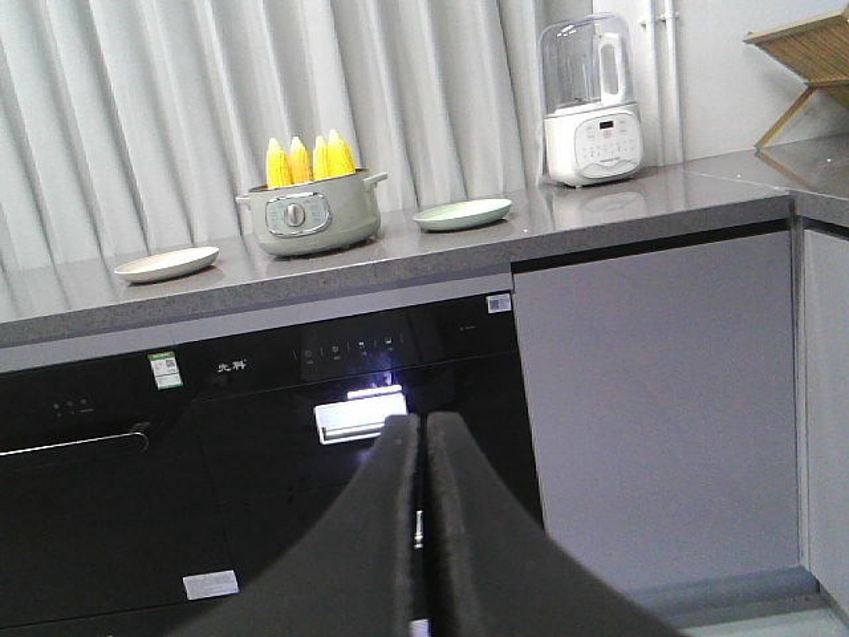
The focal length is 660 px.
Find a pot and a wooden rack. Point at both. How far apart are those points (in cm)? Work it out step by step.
Pot: pixel (308, 218), depth ≈ 118.3 cm
Wooden rack: pixel (812, 47), depth ≈ 137.0 cm
Gap across the image ≈ 108.2 cm
Depth gap = 137.0 - 118.3 = 18.7 cm
Straight-line distance = √(gap across the image² + depth gap²) = √(108.2² + 18.7²) = 109.8 cm
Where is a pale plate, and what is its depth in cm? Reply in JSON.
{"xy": [163, 266], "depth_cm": 122.8}
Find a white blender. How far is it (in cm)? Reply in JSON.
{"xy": [593, 136], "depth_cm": 145.4}
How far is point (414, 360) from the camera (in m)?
1.16
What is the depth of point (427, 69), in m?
1.61
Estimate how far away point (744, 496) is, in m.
1.23
